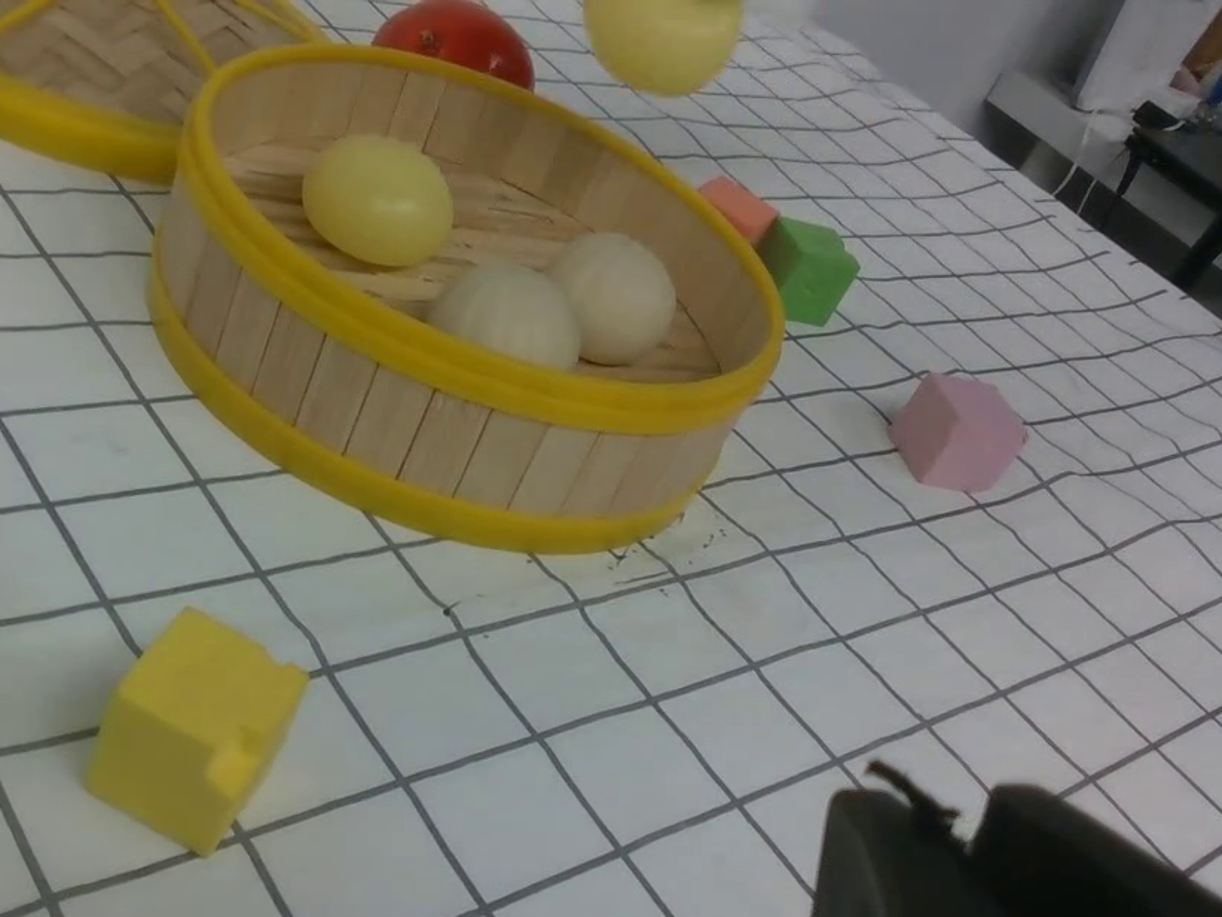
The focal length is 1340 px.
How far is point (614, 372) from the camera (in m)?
0.483
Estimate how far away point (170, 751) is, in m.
0.295
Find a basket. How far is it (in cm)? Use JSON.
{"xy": [512, 455], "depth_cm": 40.5}
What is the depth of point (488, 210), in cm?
54.3
